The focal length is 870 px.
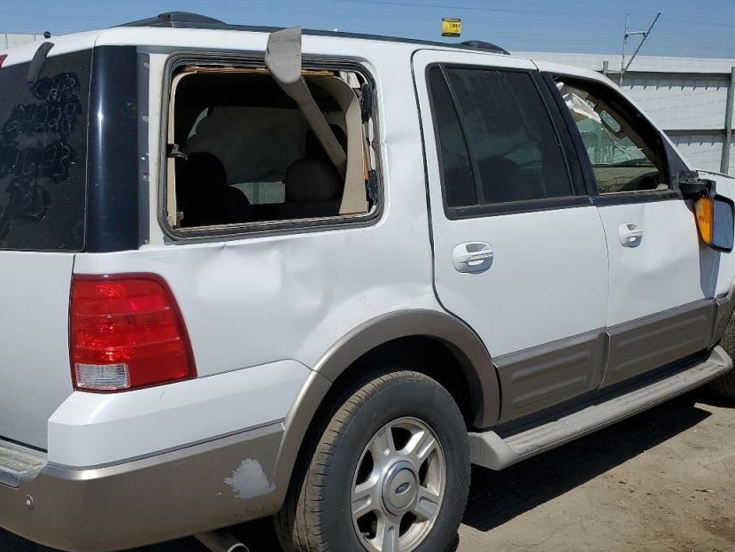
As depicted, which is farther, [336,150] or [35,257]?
[336,150]

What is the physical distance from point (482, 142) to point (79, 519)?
2.12 meters

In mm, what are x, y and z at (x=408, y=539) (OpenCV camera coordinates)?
(153, 978, 3207)

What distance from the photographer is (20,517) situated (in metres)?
2.47

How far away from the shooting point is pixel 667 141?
14.9ft

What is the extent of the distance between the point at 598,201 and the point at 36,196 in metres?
2.49

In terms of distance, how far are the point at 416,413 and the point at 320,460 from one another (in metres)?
0.47

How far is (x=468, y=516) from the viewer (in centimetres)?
394

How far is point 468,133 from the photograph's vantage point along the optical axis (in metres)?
3.49

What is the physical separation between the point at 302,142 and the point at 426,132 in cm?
146

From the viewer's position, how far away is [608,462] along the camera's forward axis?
4600mm

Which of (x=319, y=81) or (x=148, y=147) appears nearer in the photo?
(x=148, y=147)

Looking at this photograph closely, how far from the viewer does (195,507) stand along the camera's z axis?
2.53 m

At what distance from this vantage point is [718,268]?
481 cm

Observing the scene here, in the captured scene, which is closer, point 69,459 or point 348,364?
point 69,459

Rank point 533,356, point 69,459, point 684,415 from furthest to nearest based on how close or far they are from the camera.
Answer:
point 684,415 > point 533,356 > point 69,459

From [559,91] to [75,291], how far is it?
2539 millimetres

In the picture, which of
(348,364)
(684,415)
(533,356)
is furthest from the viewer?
(684,415)

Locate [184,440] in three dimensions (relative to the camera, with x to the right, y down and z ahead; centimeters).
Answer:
(-53, 48, 247)

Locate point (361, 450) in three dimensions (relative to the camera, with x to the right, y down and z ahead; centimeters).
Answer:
(-2, 59, 294)

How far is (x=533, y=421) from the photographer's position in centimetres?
378

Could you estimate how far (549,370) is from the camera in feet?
12.1

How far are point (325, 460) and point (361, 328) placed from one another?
0.45 metres
